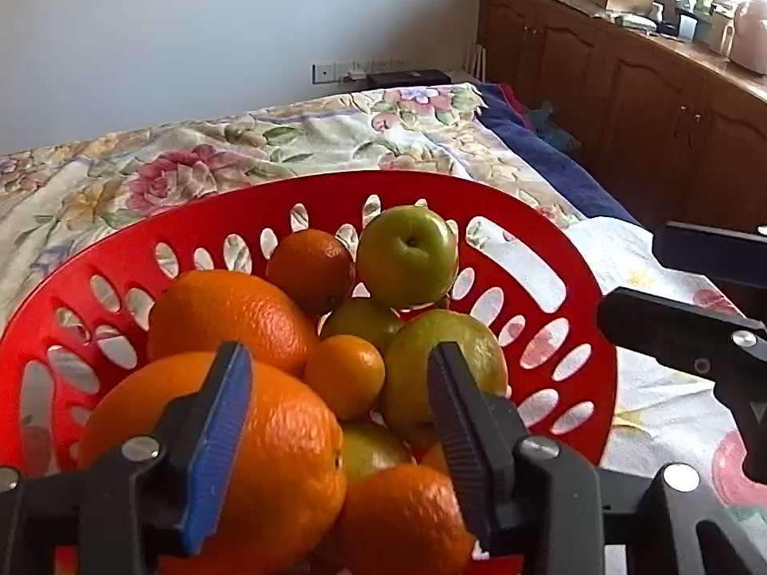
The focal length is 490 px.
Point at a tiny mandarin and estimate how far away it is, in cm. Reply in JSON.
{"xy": [343, 367], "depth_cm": 18.5}
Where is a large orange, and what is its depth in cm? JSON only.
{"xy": [206, 310], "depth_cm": 19.4}
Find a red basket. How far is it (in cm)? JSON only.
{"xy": [95, 303], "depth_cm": 21.0}
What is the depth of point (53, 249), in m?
0.769
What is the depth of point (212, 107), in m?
1.897
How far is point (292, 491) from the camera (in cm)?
11.6
